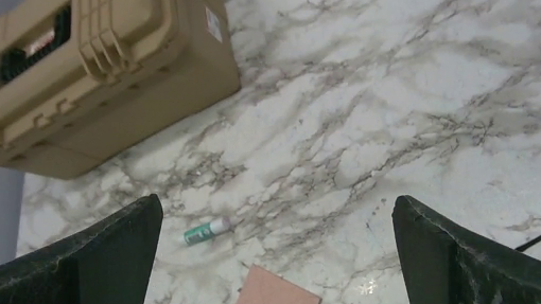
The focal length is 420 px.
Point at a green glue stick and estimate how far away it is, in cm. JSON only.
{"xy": [205, 232], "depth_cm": 59.4}
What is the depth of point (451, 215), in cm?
45.9
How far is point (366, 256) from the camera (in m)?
0.489
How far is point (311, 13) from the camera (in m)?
0.643
